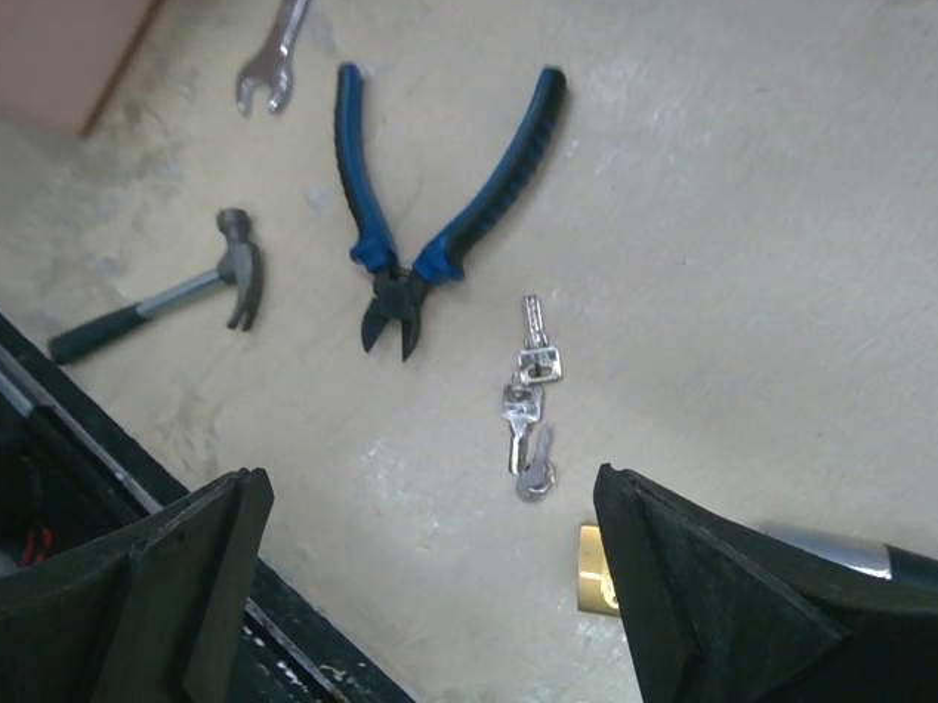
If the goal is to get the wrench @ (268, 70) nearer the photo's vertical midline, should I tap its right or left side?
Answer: left
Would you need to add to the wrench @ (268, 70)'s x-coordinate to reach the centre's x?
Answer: yes
